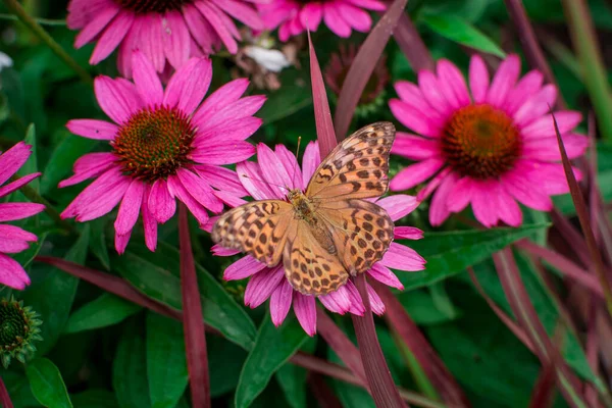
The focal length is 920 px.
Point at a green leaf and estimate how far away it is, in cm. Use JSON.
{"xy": [459, 251], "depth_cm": 38.0}
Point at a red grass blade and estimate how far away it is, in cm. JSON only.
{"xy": [110, 285], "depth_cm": 38.0}
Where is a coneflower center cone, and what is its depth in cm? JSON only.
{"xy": [154, 143], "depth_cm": 35.1}
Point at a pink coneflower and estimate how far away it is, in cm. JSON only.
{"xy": [274, 275], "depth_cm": 33.2}
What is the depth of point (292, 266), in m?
0.308
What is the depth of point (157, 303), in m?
0.384
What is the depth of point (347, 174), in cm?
33.0
